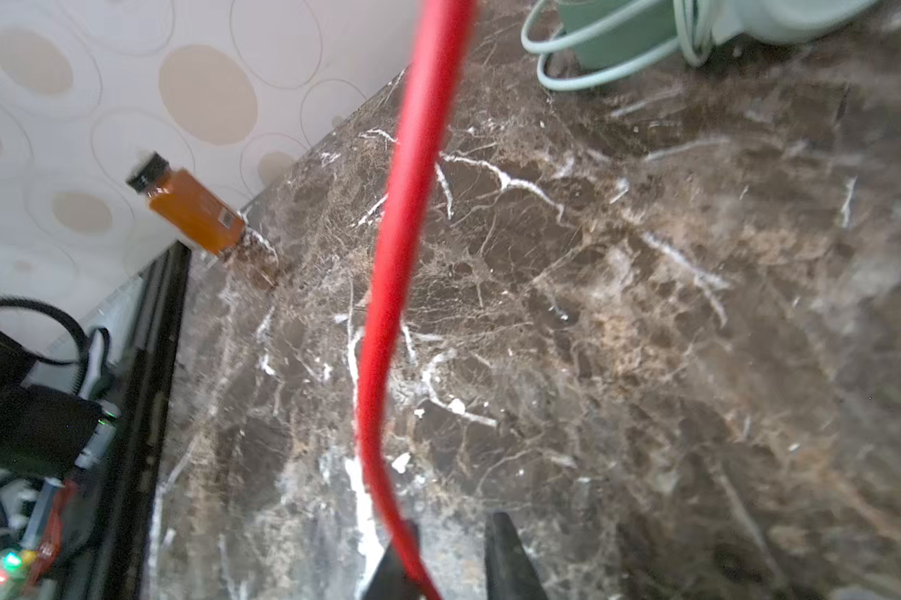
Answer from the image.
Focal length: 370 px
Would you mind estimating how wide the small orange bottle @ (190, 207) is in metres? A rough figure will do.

0.05 m

